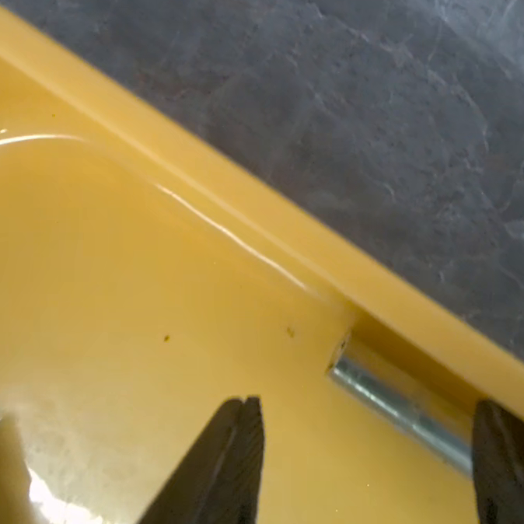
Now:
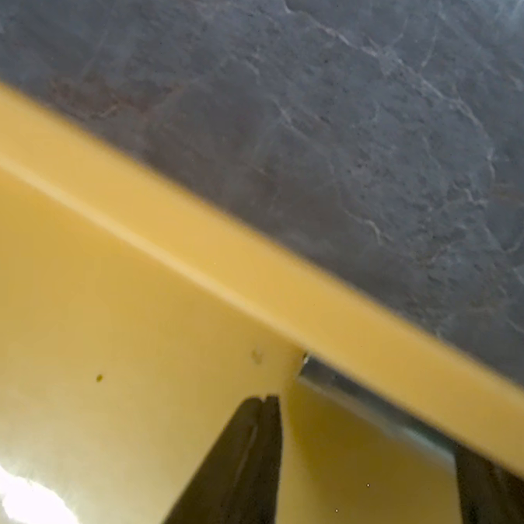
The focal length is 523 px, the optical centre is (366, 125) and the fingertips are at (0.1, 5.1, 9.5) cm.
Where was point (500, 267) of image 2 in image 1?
[492, 222]
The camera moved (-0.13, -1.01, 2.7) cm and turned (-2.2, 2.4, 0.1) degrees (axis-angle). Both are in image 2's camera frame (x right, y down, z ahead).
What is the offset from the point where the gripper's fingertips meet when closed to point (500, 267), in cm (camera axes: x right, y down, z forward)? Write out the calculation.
In image 1: (492, 222)
Lens distortion: small
Without the rotation = (492, 222) rotated by (2.2, -2.4, -0.1) degrees = (468, 200)
Parallax in y = 200 − 267 = -67 px
Pixels from centre = 200 − 125 = 75 px
Depth = (focal length × move down − pixels from centre × move ahead) ÷ parallax = (523 × (-1.01) − 75 × 2.7) ÷ (-67) = (-528.23 − 202.5) ÷ (-67) = -730.73 ÷ (-67) = 10.9 cm
Right of the camera ≈ 2.8 cm
Down from the camera ≈ 2.8 cm
From the fingertips = (right, down, depth) − fingertips = (2.8, 2.8, 10.9) − (0.1, 5.1, 9.5) = (2.7, -2.3, 1.4) cm
Between the fingers? no
